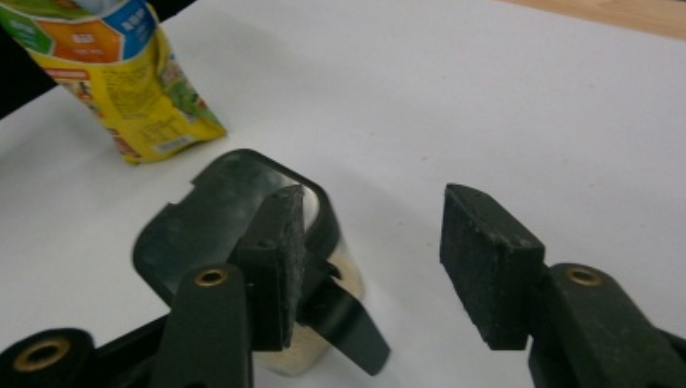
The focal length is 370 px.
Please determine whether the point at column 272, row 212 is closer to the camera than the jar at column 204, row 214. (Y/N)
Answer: Y
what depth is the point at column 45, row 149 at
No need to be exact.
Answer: around 0.38 m
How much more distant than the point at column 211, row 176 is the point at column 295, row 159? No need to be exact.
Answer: around 0.12 m
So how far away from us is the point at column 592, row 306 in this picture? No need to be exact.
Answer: around 0.06 m
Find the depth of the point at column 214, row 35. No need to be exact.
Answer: around 0.45 m
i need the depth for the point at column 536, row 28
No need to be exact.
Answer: around 0.32 m
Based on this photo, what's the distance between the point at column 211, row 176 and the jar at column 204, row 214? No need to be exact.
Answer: around 0.02 m
